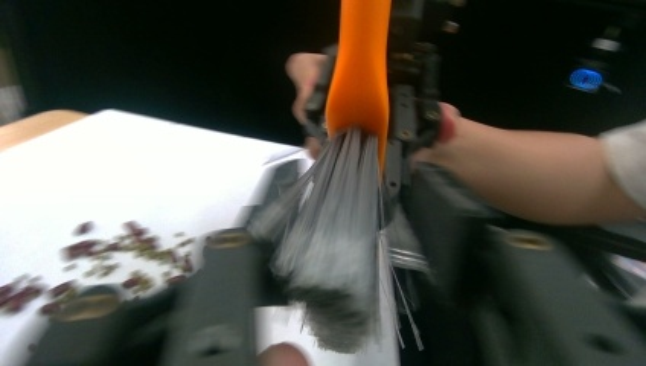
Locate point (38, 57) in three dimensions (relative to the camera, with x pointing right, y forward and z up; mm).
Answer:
(-987, 1140, 437)

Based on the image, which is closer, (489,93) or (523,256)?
(523,256)

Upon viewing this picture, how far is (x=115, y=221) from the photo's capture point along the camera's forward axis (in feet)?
1.116

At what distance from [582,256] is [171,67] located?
43.92 inches

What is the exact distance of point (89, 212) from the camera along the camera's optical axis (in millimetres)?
346

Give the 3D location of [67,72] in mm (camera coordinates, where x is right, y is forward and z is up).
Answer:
(-890, 1143, 386)

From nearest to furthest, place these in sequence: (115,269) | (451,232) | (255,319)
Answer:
(255,319) < (451,232) < (115,269)

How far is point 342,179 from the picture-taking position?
0.088 m

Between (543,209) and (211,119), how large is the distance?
972 mm

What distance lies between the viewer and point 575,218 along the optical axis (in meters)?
0.371

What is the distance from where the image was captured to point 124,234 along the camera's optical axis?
0.326 metres

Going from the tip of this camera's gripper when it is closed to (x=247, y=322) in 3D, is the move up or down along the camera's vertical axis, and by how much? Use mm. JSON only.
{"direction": "down", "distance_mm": 20}

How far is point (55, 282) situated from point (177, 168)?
8.37 inches

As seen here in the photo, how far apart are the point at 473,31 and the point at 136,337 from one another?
1039 millimetres

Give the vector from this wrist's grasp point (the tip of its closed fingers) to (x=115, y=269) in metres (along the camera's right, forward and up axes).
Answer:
(-0.192, 0.176, -0.073)

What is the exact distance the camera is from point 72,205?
0.351 meters

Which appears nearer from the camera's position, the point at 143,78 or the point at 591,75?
the point at 591,75

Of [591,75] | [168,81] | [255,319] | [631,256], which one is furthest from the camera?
[168,81]

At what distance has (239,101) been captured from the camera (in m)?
1.030

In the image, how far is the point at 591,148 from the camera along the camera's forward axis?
35.1 centimetres

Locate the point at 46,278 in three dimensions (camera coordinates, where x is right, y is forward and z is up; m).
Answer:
(-0.226, 0.268, -0.078)

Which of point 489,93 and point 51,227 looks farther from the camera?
point 489,93

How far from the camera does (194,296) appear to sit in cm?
5.9

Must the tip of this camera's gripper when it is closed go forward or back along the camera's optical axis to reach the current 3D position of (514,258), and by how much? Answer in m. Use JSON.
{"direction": "back", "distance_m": 0.045}

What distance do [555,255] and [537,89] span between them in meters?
1.059

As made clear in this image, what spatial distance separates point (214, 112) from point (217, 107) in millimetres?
21

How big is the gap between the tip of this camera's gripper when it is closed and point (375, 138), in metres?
0.019
